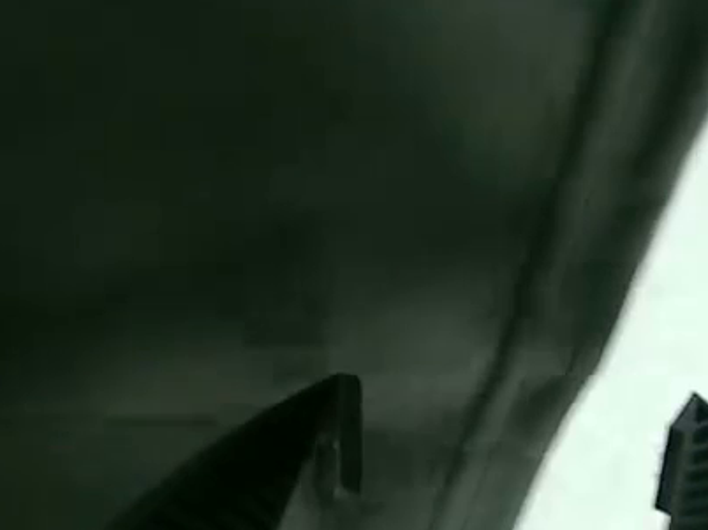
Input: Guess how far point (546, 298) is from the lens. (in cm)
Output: ~15.5 cm
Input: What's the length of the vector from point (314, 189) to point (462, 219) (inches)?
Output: ~1.1 in
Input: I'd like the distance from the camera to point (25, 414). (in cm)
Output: ~16.0 cm
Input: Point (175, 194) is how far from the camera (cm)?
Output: ~14.9 cm
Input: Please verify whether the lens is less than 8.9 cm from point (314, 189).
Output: No
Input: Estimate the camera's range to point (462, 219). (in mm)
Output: ~150 mm
